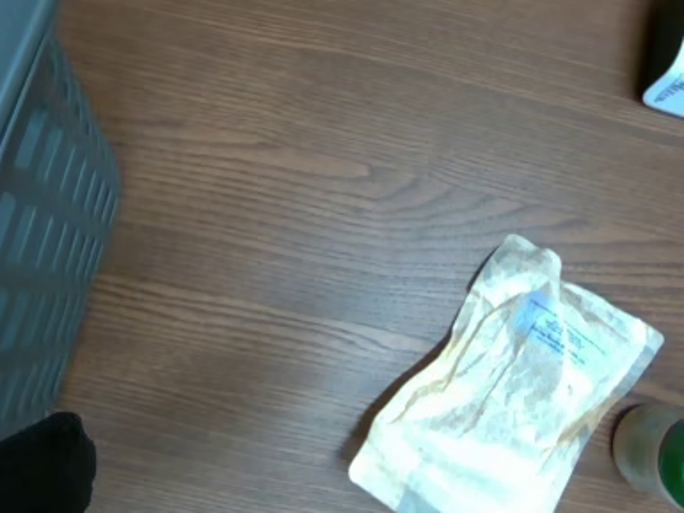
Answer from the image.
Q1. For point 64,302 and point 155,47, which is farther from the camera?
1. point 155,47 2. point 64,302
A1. 1

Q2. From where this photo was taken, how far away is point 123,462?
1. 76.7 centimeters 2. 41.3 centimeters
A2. 2

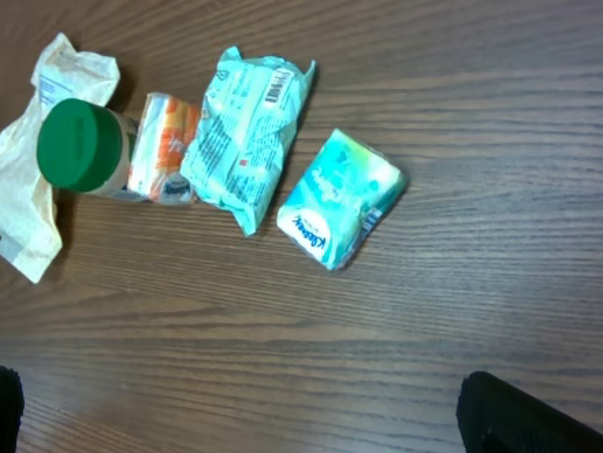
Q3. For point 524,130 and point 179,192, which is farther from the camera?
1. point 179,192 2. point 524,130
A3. 1

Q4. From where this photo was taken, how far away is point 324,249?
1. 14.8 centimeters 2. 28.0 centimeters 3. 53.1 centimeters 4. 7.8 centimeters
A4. 2

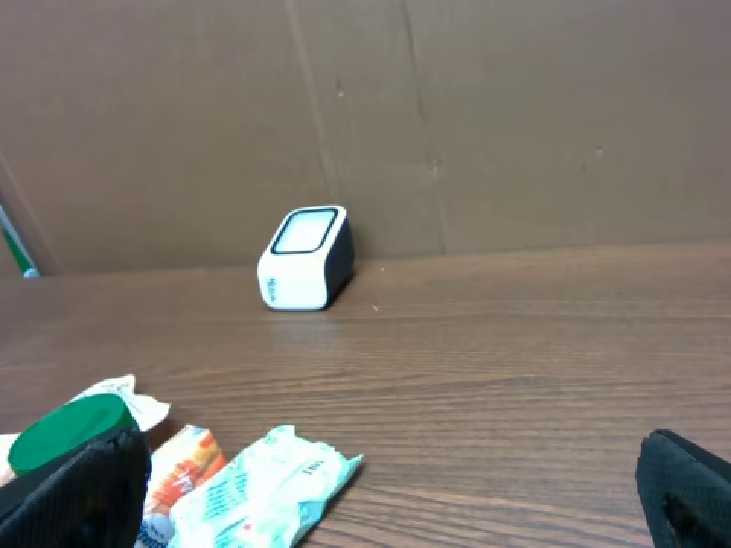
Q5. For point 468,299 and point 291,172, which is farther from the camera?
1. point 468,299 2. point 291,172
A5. 2

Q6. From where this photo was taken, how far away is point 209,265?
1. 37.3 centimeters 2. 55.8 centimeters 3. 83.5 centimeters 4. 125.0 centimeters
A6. 3

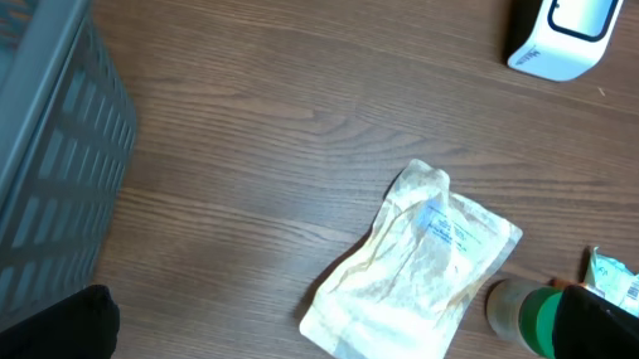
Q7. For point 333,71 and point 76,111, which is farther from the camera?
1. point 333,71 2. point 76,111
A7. 1

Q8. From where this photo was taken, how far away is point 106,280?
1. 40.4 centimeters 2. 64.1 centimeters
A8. 1

